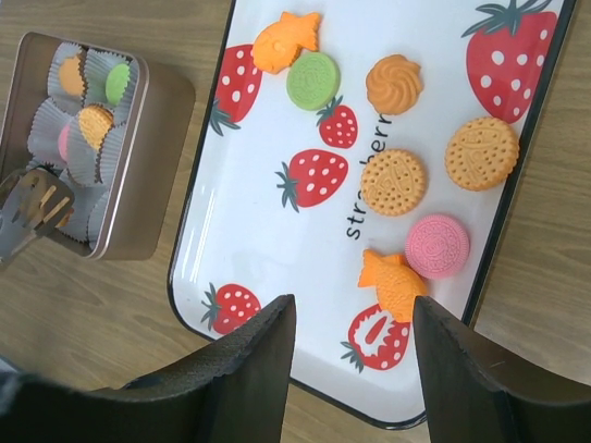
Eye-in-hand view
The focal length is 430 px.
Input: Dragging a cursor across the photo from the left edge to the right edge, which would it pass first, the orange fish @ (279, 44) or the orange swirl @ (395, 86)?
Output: The orange fish
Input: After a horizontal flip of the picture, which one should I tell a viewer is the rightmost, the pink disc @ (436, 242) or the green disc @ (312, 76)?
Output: The green disc
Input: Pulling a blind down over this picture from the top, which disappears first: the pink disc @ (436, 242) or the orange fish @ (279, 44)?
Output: The orange fish
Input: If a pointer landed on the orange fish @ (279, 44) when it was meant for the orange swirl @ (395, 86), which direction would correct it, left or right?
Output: Right
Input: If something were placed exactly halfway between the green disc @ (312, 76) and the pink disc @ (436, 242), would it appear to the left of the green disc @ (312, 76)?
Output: No
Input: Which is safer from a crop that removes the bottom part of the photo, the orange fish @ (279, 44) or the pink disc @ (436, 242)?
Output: The orange fish
